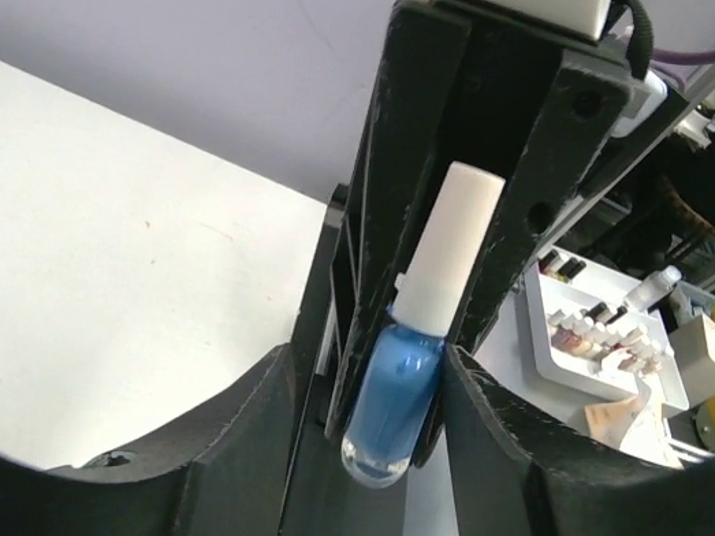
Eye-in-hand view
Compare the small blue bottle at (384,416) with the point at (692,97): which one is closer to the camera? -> The small blue bottle at (384,416), it seems.
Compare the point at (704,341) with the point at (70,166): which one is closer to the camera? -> The point at (70,166), it seems.
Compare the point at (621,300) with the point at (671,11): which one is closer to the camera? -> The point at (671,11), it seems.
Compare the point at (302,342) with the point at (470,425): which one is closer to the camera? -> The point at (470,425), it seems.
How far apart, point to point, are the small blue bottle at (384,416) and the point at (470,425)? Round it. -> 5 cm or so.
